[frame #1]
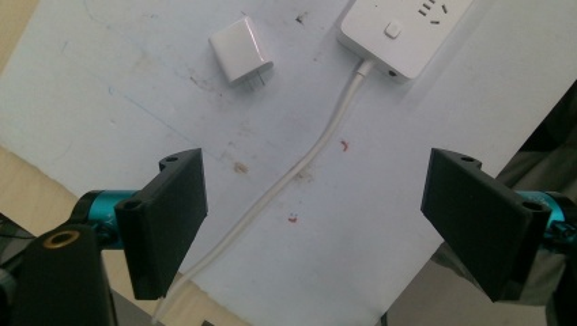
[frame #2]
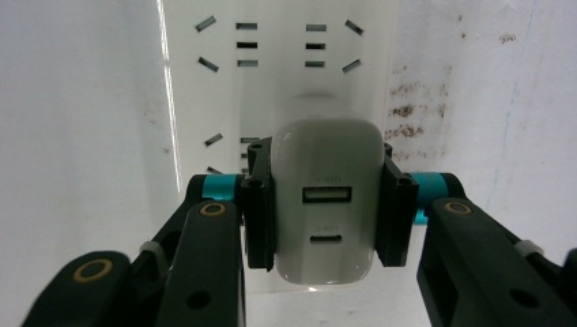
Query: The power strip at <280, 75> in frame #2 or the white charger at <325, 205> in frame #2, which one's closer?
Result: The white charger at <325, 205> in frame #2 and the power strip at <280, 75> in frame #2 differ in depth, and the closer of them is the white charger.
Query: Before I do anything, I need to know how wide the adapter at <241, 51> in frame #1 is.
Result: Edge to edge, the adapter at <241, 51> in frame #1 spans 4.4 centimeters.
